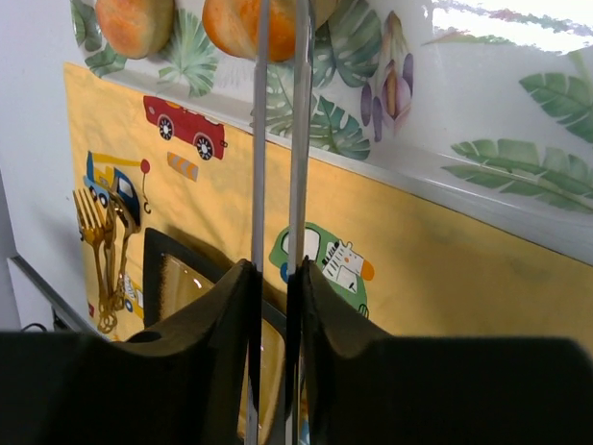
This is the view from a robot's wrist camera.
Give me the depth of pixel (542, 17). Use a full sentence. Relative to the camera, pixel (542, 17) sits at a depth of 0.155 meters.
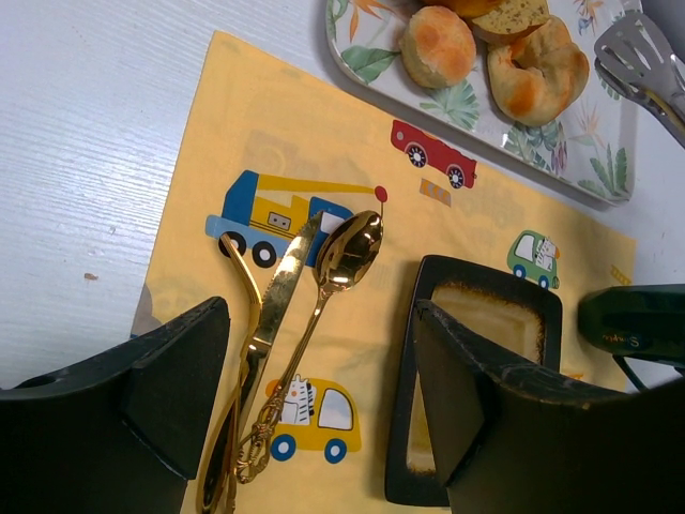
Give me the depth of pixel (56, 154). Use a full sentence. Relative to the camera, pixel (56, 154) sits at a depth of 0.234 meters.
